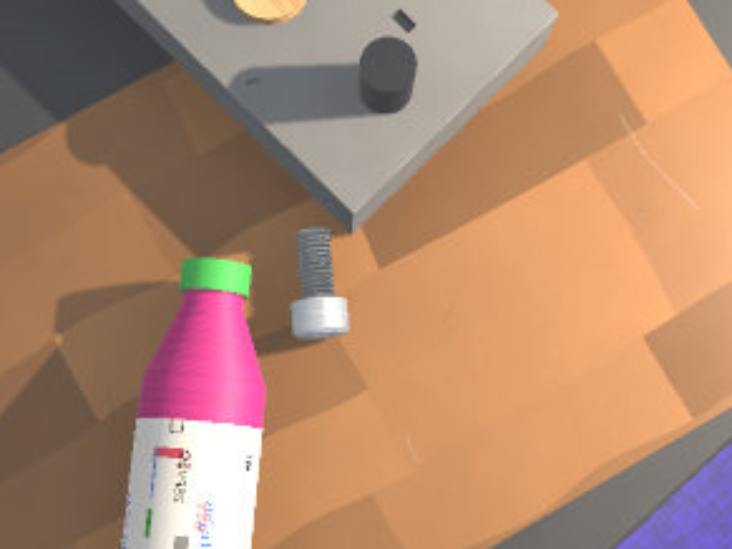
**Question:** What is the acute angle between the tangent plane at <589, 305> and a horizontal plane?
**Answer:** 0 deg

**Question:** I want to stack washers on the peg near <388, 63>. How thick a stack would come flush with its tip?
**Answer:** 34 millimeters

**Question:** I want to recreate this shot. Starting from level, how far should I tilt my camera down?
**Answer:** 81 deg

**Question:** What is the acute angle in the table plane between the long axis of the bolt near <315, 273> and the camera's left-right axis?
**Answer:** 85 deg

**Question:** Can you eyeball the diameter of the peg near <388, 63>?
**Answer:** 23 millimeters

